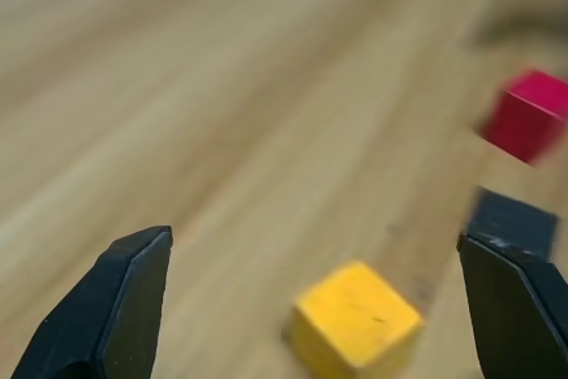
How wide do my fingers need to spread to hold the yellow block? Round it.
about 5 cm

